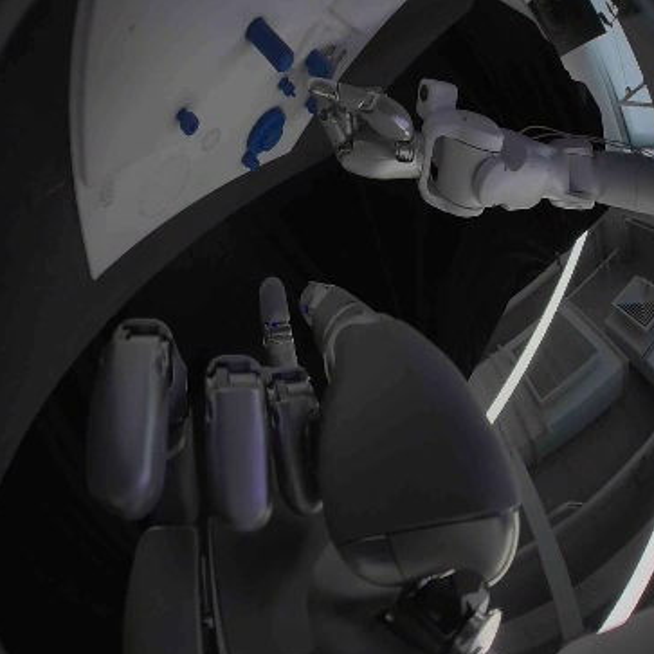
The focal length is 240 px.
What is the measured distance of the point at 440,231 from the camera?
878 millimetres

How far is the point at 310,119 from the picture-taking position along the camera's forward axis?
15.57 inches

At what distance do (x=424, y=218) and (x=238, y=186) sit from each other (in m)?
0.71

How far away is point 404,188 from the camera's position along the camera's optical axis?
80.7cm

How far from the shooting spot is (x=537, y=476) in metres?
1.41

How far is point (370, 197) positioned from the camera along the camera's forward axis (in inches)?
30.55

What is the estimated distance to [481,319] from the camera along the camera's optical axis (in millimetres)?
1073

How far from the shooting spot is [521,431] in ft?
5.20

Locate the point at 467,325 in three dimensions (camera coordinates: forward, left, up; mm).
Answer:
(1037, -664, 13)

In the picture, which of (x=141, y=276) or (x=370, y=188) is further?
(x=370, y=188)

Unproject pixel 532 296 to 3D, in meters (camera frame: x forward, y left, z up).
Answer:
(2.171, -2.329, 0.312)

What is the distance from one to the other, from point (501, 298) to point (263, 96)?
1.33 metres

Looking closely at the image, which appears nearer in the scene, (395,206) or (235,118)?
(235,118)

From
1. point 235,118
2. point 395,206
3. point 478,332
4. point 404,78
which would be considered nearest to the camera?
point 235,118

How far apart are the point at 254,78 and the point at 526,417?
2.41 metres

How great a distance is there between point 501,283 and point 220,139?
1.33m

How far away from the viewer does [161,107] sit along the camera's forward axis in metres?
0.11

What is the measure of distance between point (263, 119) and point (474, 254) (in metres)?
1.02

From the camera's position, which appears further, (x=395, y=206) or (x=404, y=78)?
(x=395, y=206)

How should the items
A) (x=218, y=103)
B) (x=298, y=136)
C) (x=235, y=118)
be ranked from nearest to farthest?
(x=218, y=103) < (x=235, y=118) < (x=298, y=136)

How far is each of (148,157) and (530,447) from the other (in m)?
2.46

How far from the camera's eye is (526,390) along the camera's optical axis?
1.69m

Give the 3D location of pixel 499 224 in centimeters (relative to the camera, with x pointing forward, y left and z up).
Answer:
(95.6, -82.5, 40.6)
